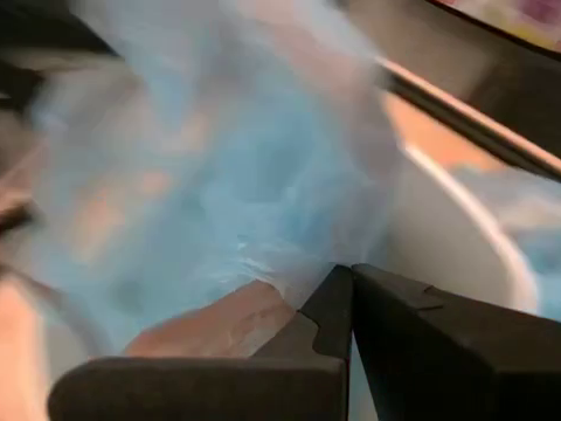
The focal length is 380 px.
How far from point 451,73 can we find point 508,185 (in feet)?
4.026

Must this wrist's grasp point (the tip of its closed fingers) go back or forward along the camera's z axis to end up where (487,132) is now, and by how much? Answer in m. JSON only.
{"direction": "forward", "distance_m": 0.357}

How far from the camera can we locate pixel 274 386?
0.116 feet

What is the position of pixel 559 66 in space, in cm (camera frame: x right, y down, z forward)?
(58.4, -30.3, 73.8)

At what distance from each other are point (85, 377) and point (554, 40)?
150.8cm

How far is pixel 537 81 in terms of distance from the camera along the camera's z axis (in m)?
0.738

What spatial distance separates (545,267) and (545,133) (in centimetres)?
56.4

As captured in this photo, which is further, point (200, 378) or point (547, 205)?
point (547, 205)

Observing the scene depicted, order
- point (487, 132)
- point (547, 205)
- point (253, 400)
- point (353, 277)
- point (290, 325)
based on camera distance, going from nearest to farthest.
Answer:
point (253, 400)
point (290, 325)
point (353, 277)
point (547, 205)
point (487, 132)

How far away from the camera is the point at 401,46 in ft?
5.086

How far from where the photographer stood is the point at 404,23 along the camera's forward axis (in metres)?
1.587

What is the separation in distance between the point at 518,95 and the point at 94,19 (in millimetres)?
832

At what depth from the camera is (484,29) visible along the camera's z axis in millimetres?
1400

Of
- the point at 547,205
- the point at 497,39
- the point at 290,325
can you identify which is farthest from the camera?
the point at 497,39

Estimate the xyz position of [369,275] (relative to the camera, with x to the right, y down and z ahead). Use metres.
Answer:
(0.022, 0.016, 0.090)

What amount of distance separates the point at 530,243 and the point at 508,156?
0.206 meters

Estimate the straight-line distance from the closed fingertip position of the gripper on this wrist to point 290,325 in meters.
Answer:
0.042

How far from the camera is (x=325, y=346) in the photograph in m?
0.061

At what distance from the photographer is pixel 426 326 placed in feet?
0.203

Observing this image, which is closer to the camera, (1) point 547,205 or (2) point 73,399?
(2) point 73,399

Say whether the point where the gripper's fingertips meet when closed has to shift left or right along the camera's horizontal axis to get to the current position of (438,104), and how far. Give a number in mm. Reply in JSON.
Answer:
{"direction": "right", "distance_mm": 199}

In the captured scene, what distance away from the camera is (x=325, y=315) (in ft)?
0.239

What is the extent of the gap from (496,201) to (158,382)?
0.428m

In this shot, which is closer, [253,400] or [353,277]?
[253,400]

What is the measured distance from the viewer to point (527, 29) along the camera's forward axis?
1.170m

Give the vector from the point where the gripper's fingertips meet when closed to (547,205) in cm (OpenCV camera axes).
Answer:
(24.7, -2.4, 24.5)

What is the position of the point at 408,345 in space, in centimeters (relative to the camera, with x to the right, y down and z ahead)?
(2.1, 2.2, 6.0)
